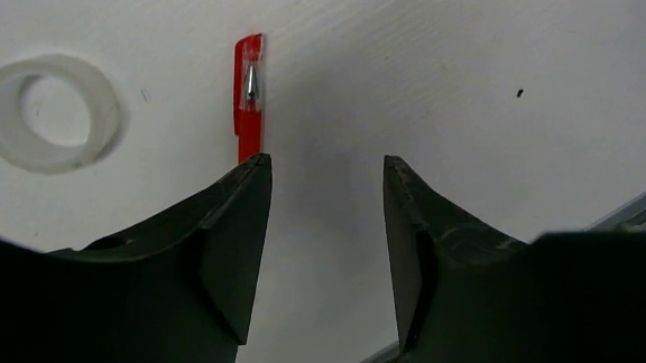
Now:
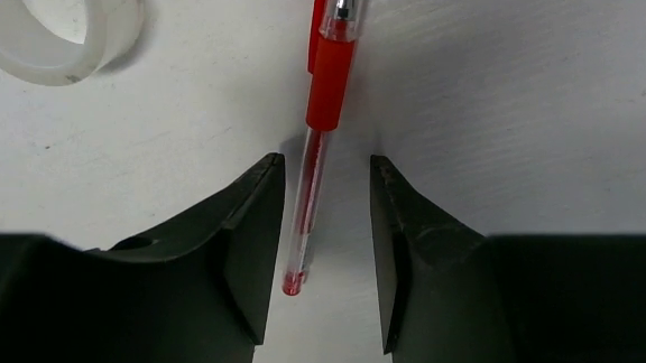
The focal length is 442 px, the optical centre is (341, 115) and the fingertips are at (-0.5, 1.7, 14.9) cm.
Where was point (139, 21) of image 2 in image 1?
[117, 122]
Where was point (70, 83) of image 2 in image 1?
[74, 169]
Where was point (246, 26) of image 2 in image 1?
[190, 113]
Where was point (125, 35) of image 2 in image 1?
[110, 130]
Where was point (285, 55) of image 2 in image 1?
[218, 128]
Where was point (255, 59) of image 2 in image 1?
[198, 134]
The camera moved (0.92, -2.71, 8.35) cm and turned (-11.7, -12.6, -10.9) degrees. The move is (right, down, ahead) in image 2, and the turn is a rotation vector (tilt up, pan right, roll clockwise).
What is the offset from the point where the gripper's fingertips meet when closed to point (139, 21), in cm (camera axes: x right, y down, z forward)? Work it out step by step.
Same point in image 1: (117, 122)
Lens distortion: small
Corrected for the turn = (117, 122) rotated by (11.7, 12.6, 10.9) degrees = (235, 2)
Shift in x = 235 - 139 = 96 px
Pixels from centre = 235 - 341 = -106 px
Depth = (focal length × move right - pixels from centre × move ahead) / shift = (442 × 0.92 - (-106) × 8.35) / 96 = (406.64 - (-885.1)) / 96 = 1291.74 / 96 = 13.5 cm
Right of the camera = (x - centre x) × depth / focal length = (139 - 341) × 13.5 / 442 = -6.2 cm
Down from the camera = (y - centre y) × depth / focal length = (21 - 115) × 13.5 / 442 = -2.9 cm
Offset = (right, down, depth) - fingertips = (-6.2, -2.9, 13.5) - (-0.5, 1.7, 14.9) = (-5.7, -4.6, -1.4) cm
Between the fingers? no
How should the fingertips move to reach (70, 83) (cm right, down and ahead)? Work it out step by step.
Same point in image 1: (74, 169)
Lens distortion: small
Corrected for the turn = (74, 169) rotated by (11.7, 12.6, 10.9) degrees = (195, 40)
Shift in x = 195 - 70 = 125 px
Pixels from centre = 195 - 341 = -146 px
Depth = (focal length × move right - pixels from centre × move ahead) / shift = (442 × 0.92 - (-146) × 8.35) / 125 = (406.64 - (-1219.1)) / 125 = 1625.74 / 125 = 13.0 cm
Right of the camera = (x - centre x) × depth / focal length = (70 - 341) × 13.0 / 442 = -8.0 cm
Down from the camera = (y - centre y) × depth / focal length = (83 - 115) × 13.0 / 442 = -0.9 cm
Offset = (right, down, depth) - fingertips = (-8.0, -0.9, 13.0) - (-0.5, 1.7, 14.9) = (-7.5, -2.6, -1.9) cm
Between the fingers? no
